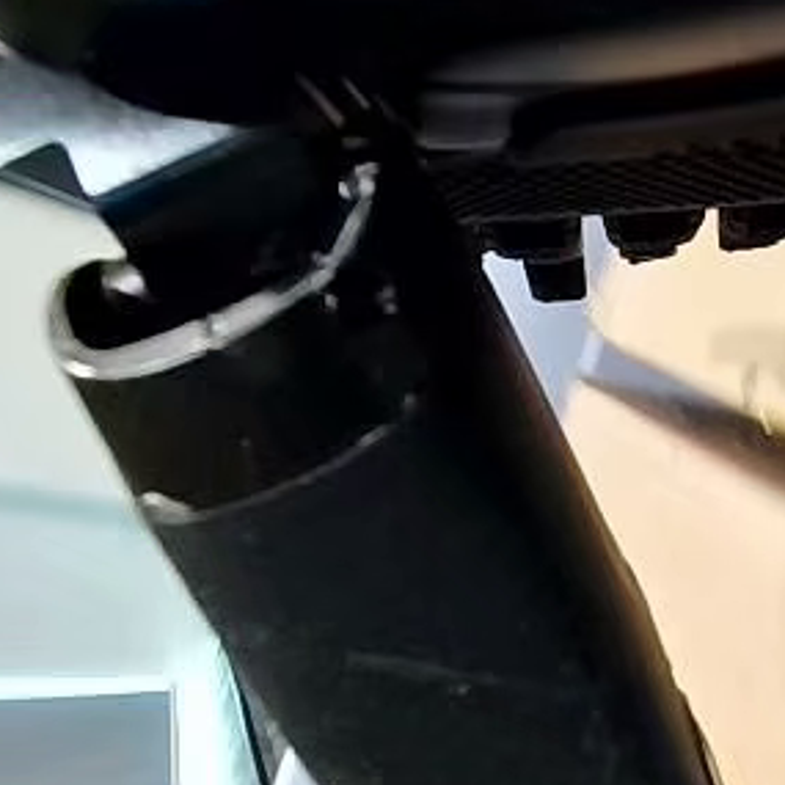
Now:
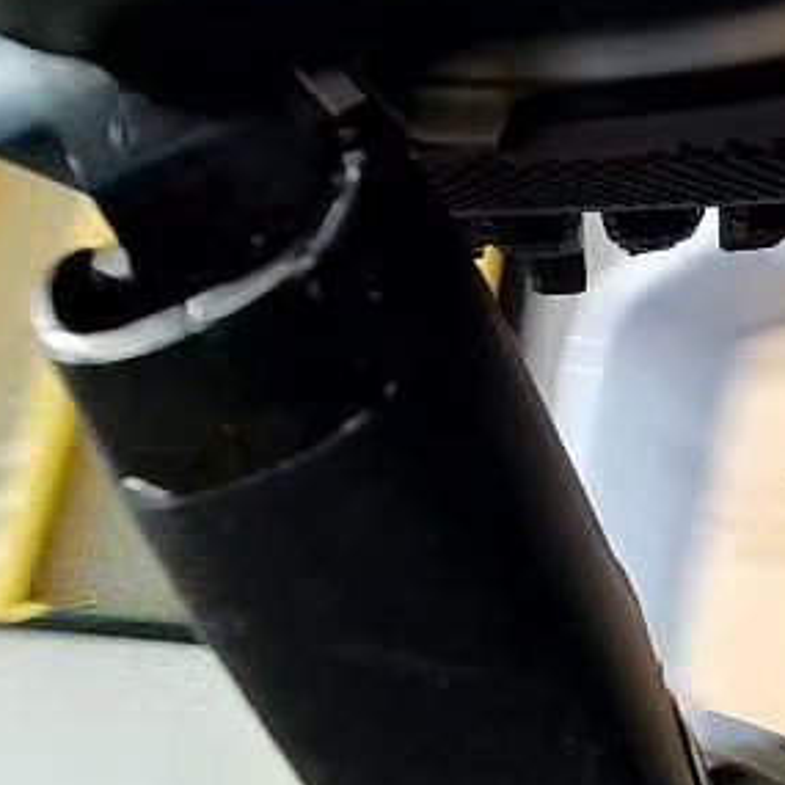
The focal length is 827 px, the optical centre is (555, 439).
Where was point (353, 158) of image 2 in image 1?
on the gripper
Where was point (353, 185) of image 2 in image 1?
on the gripper
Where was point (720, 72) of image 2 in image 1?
on the gripper
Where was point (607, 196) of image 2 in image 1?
on the gripper
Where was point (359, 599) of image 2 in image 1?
on the gripper
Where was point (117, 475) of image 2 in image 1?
on the gripper
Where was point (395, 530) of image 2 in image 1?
on the gripper
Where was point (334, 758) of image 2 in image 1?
on the gripper
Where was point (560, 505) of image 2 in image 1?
on the gripper
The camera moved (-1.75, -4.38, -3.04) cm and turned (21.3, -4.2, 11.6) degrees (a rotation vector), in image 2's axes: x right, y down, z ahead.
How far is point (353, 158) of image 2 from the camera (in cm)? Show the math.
Same point in image 1: it moves with the camera, so can't triangulate
Estimated depth ≈ 5.5 cm
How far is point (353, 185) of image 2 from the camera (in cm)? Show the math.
Same point in image 1: it moves with the camera, so can't triangulate
Estimated depth ≈ 5.4 cm
